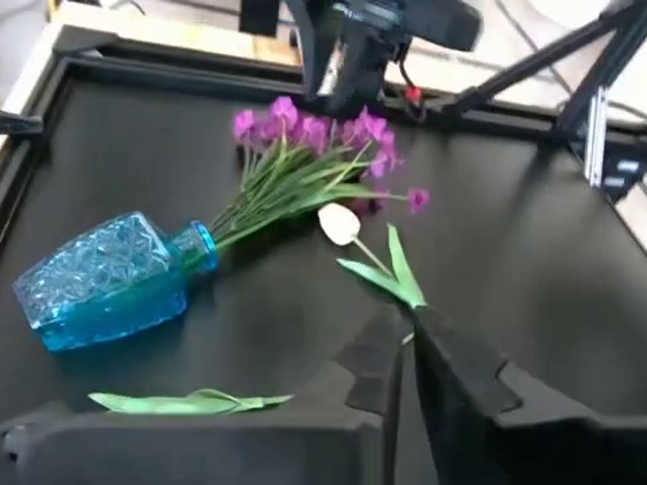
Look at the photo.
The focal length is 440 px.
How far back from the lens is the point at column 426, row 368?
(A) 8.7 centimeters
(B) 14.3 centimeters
(A)

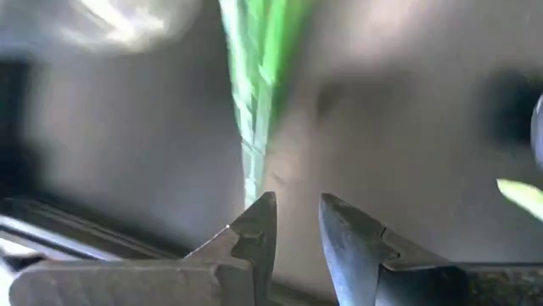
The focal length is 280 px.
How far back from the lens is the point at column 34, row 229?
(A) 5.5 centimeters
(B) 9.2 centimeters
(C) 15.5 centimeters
(C)

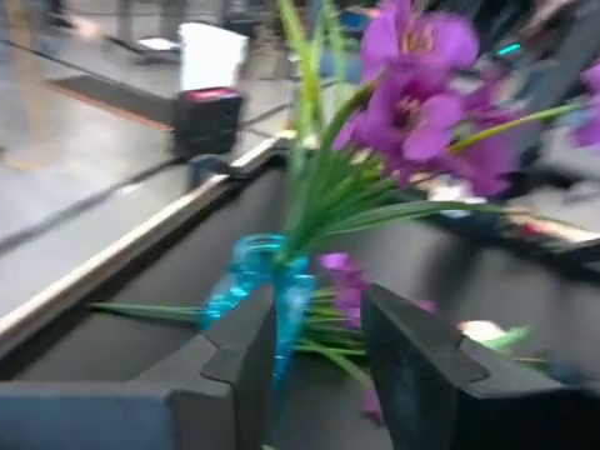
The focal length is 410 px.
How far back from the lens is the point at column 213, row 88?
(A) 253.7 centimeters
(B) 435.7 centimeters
(A)

